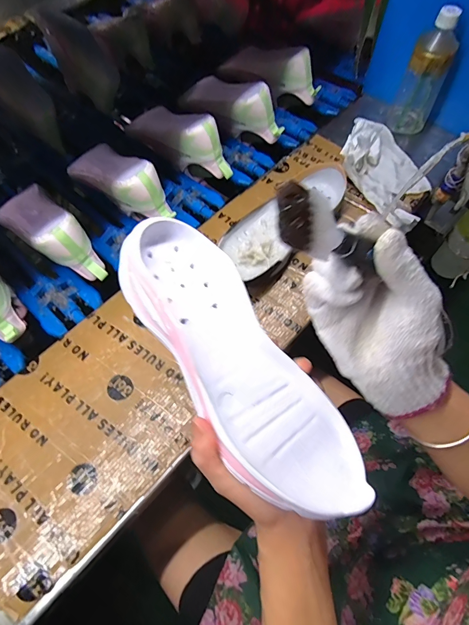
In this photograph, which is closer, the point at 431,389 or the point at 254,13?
the point at 431,389

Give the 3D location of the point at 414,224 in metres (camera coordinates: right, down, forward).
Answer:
(0.276, -0.134, 0.537)

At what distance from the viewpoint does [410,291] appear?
9.55 inches

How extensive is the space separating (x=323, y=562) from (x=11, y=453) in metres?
0.36

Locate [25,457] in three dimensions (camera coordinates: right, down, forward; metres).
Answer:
(-0.242, 0.169, 0.407)

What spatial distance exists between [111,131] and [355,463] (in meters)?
0.75

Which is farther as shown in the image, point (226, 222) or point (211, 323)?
point (226, 222)

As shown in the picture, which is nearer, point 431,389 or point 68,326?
point 431,389

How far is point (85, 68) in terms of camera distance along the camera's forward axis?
0.70 m

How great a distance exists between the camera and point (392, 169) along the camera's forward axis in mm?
602

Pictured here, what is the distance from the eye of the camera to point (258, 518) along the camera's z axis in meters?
0.26

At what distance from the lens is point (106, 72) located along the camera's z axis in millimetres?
711

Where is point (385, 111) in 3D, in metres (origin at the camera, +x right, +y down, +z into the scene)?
(0.298, -0.398, 0.692)

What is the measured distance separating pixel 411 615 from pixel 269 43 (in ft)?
3.86

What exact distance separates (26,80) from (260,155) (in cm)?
46.9

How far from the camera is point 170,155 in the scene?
26.20 inches

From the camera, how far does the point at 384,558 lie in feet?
1.26

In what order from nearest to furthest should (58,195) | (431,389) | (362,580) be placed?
(431,389) < (362,580) < (58,195)

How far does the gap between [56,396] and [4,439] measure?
7.2 cm

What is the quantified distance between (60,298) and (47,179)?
0.925ft

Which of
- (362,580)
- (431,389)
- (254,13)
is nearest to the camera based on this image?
(431,389)

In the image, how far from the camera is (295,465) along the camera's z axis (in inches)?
10.42

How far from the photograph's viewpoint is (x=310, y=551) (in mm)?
261
